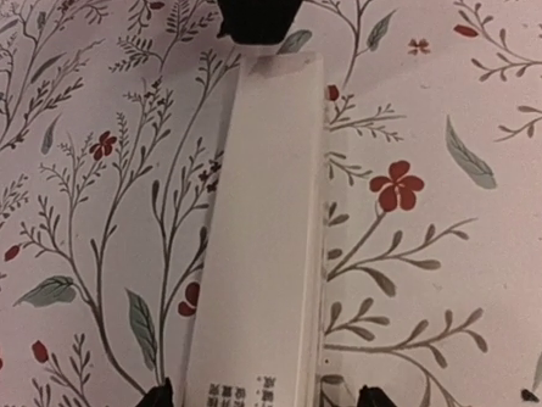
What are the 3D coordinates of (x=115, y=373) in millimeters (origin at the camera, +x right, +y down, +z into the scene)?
(-51, 56, 122)

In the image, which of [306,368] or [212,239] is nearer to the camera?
[306,368]

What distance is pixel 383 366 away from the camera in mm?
107

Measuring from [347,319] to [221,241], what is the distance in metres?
0.04

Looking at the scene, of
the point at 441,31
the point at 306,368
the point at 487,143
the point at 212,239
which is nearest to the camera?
the point at 306,368

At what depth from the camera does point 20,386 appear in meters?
0.12

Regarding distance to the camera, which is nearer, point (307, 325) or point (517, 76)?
point (307, 325)

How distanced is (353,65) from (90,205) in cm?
12.1

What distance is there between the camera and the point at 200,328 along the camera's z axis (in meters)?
0.10

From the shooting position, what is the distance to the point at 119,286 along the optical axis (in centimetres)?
13.6

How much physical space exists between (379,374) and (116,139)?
139 mm

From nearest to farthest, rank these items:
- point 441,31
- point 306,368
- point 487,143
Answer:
1. point 306,368
2. point 487,143
3. point 441,31

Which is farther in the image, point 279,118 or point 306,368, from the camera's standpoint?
point 279,118

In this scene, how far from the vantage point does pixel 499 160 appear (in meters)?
0.13

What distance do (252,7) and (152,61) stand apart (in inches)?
3.94

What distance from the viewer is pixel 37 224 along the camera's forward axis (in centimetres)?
15.9

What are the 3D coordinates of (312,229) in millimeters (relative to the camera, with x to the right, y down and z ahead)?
(10, 7, 104)

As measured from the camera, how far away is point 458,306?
11.0 centimetres

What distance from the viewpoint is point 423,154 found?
0.14m

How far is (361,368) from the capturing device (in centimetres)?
10.8

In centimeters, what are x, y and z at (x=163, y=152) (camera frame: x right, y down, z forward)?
(-4.3, -2.0, 16.1)

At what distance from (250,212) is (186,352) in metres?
0.05

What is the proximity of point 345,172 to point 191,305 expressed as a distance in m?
0.07
